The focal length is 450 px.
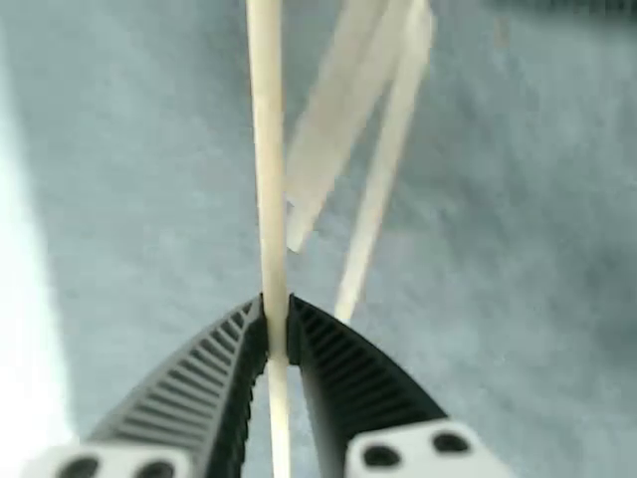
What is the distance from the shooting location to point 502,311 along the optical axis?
256mm

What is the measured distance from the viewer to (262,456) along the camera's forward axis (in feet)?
1.152

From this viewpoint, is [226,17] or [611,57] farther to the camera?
[226,17]

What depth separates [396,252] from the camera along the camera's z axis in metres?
0.275

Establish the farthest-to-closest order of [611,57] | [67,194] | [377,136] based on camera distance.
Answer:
[67,194] → [377,136] → [611,57]

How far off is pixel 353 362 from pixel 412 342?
195 millimetres

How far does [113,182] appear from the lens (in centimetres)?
36.5

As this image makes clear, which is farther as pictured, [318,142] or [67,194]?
[67,194]

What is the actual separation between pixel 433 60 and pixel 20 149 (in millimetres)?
361

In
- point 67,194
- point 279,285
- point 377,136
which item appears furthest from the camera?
point 67,194

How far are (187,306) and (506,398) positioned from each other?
0.783 feet

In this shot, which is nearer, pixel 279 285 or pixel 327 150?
pixel 279 285

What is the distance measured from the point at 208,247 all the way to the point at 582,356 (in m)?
0.251

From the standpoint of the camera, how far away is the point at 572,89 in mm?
221

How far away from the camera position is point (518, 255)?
247 millimetres

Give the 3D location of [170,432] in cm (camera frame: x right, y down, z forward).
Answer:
(-2.5, 3.4, 7.9)

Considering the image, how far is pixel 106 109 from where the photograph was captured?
1.144 ft

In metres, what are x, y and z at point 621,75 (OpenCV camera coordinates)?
(0.144, -0.077, 0.211)

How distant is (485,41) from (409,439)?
219 millimetres

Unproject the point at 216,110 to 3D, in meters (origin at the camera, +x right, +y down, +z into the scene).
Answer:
(-0.068, -0.088, 0.307)

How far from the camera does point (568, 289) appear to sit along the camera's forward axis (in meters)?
0.240

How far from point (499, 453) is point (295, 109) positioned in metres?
0.245

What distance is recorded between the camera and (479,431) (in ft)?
0.902
